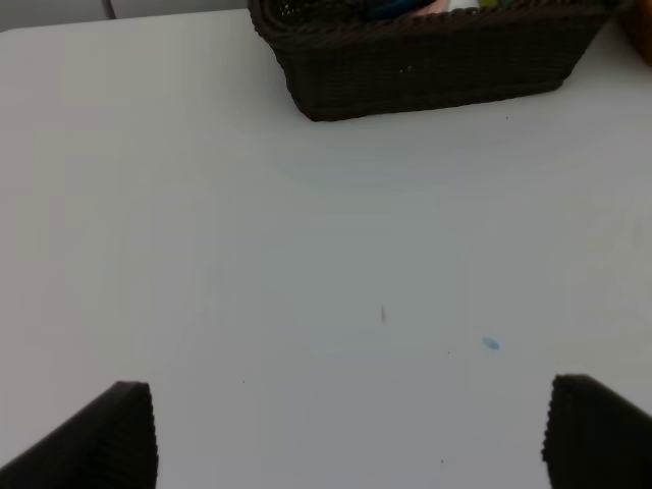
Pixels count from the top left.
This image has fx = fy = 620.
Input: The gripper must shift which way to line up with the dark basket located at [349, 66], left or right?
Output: I'd say right.
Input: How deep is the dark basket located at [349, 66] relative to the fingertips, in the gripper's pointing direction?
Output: About 384 millimeters.
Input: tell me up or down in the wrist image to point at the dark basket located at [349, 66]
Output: That's a move up.
